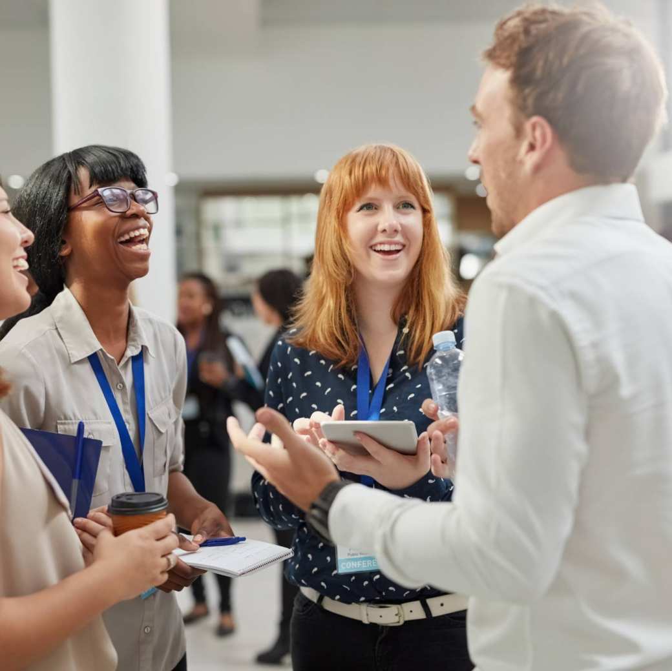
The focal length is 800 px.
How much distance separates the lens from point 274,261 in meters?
8.76

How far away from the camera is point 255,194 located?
8.89 m

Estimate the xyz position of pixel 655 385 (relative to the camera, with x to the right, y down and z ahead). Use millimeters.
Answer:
(411, 65, 1025)

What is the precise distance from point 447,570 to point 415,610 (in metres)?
0.86

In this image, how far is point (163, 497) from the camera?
4.76ft

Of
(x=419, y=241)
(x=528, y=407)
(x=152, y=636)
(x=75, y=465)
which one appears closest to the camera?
(x=528, y=407)

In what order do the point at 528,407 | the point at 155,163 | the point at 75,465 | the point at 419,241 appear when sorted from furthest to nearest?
the point at 155,163
the point at 419,241
the point at 75,465
the point at 528,407

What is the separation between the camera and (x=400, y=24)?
309 inches

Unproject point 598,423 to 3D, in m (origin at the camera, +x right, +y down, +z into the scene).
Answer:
(0.34, 0.11, 1.03)

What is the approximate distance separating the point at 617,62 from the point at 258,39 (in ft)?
23.5

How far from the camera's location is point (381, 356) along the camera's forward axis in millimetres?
2098

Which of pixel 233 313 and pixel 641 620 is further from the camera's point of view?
pixel 233 313

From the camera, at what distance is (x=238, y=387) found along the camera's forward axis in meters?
4.95

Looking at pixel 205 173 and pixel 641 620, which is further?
pixel 205 173

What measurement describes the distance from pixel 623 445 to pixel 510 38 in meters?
0.59

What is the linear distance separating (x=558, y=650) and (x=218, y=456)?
4028 mm

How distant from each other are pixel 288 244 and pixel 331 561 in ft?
23.2

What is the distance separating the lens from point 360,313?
221cm

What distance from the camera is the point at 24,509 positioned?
4.15ft

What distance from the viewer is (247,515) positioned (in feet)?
24.4

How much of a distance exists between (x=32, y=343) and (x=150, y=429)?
34cm

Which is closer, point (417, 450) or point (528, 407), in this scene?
point (528, 407)

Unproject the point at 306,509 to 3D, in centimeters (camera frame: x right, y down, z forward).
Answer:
(-5, 28, 127)
